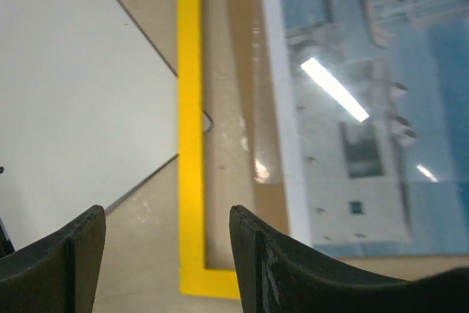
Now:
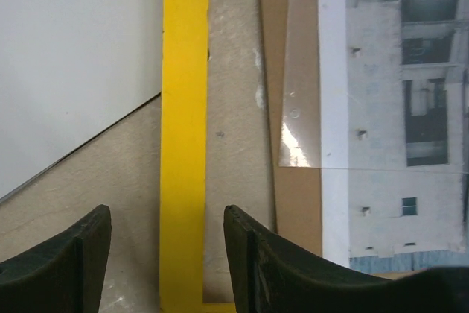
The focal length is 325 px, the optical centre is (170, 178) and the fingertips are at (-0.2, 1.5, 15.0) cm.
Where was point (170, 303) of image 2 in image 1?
[186, 264]
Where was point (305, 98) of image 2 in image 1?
[269, 140]
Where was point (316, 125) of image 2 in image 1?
[278, 156]
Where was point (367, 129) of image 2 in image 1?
[315, 156]
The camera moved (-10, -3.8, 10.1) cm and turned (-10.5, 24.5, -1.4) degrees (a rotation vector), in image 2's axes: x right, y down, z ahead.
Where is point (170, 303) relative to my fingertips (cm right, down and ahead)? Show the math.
Same point in image 1: (186, 264)
Lens distortion: small
With the camera's turn undone = (186, 264) rotated by (10.5, -24.5, 1.4) degrees = (41, 204)
Parallax in x = 41 - 170 = -129 px
Pixels from centre = 41 - 170 = -129 px
Depth = (focal length * move right - pixels from centre * move ahead) / parallax = (325 * (-10) - (-129) * 10.1) / (-129) = (-3250 - (-1302.9)) / (-129) = -1947.1 / (-129) = 15.1 cm
Right of the camera = (x - centre x) * depth / focal length = (170 - 170) * 15.1 / 325 = 0.0 cm
Down from the camera = (y - centre y) * depth / focal length = (303 - 178) * 15.1 / 325 = 5.8 cm
Offset = (right, down, depth) - fingertips = (0.0, 5.8, 15.1) - (-0.2, 1.5, 15.0) = (0.2, 4.3, 0.1) cm
Is that point where the fingertips would close? no
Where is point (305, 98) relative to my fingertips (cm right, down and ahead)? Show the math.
Same point in image 1: (269, 140)
Lens distortion: small
With the camera's turn undone = (269, 140) rotated by (10.5, -24.5, 1.4) degrees = (129, 80)
Parallax in x = 129 - 305 = -176 px
Pixels from centre = 129 - 170 = -41 px
Depth = (focal length * move right - pixels from centre * move ahead) / parallax = (325 * (-10) - (-41) * 10.1) / (-176) = (-3250 - (-414.1)) / (-176) = -2835.9 / (-176) = 16.1 cm
Right of the camera = (x - centre x) * depth / focal length = (305 - 170) * 16.1 / 325 = 6.7 cm
Down from the camera = (y - centre y) * depth / focal length = (98 - 178) * 16.1 / 325 = -4.0 cm
Offset = (right, down, depth) - fingertips = (6.7, -4.0, 16.1) - (-0.2, 1.5, 15.0) = (6.9, -5.5, 1.1) cm
Is that point where the fingertips would close? no
